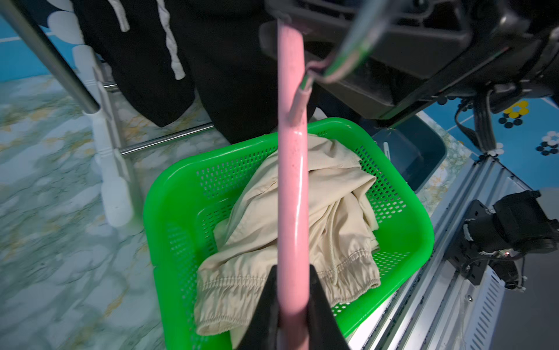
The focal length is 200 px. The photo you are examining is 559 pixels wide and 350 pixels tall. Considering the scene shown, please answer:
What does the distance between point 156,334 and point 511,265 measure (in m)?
0.63

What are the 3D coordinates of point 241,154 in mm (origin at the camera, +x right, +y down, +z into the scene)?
(-73, -15, 306)

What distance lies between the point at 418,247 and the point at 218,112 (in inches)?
15.39

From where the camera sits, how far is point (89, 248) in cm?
27.9

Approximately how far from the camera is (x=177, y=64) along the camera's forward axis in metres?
0.32

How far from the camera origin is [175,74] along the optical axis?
1.120ft

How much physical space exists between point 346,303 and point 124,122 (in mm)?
488

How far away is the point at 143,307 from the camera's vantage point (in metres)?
0.26

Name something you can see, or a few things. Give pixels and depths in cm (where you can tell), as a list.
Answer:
- pink hanger (293,197)
- green basket (155,206): 23.9 cm
- beige shorts (257,218): 27.6 cm
- dark bin (423,157): 52.3 cm

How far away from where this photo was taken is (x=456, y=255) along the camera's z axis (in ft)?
1.31

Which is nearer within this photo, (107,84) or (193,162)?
(193,162)

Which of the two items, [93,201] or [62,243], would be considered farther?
[93,201]

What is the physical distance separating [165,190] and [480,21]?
11.87 inches

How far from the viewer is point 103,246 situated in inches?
11.14

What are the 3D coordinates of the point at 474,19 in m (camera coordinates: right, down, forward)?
(0.066, -0.048, 0.069)

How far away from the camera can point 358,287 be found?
24.8 cm

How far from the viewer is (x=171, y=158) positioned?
37.5 cm

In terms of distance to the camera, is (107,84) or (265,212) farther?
(107,84)
